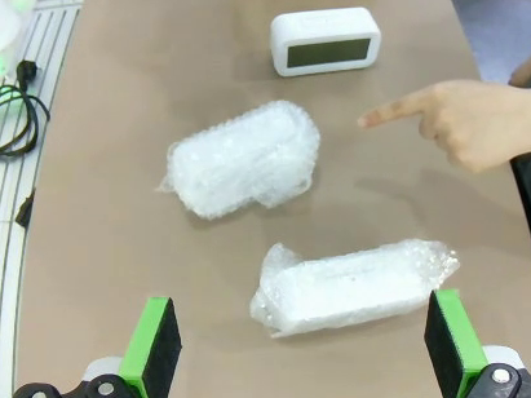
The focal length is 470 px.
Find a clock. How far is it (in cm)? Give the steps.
Location: (318, 40)
Edges: (272, 46), (380, 35)
Span in pixels = sqrt((380 - 272)^2 + (46 - 35)^2) = 109 px
Real span ≈ 13.8 cm
Depth = focal length * real span / span in pixels = 470 * 13.8 / 109 = 59.5 cm
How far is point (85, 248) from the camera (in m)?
0.485
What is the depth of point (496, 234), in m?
0.521
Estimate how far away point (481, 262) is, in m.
0.504
